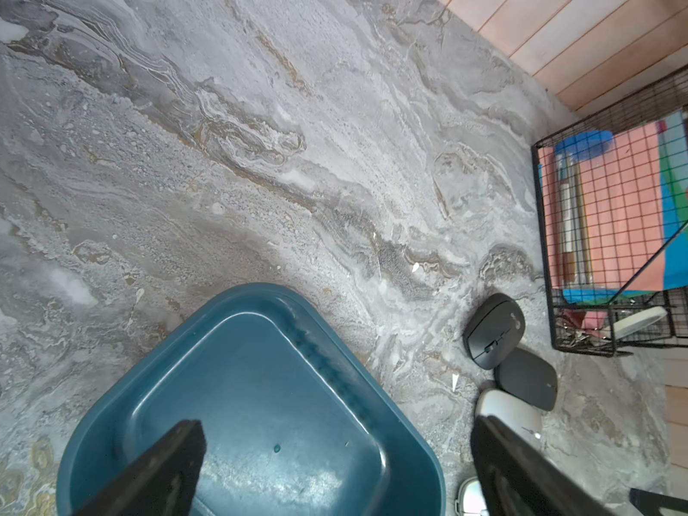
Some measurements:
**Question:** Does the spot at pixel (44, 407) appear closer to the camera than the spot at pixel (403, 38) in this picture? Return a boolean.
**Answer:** True

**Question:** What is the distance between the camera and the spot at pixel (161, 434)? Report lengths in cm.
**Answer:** 20.2cm

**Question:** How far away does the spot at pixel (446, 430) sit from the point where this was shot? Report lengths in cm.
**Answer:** 32.1cm

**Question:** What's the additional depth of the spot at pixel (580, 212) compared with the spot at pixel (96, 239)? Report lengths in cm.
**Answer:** 23.1cm

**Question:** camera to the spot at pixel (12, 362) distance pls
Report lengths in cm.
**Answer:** 17.9cm

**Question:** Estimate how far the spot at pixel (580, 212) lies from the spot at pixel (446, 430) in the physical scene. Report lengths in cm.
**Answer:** 35.8cm

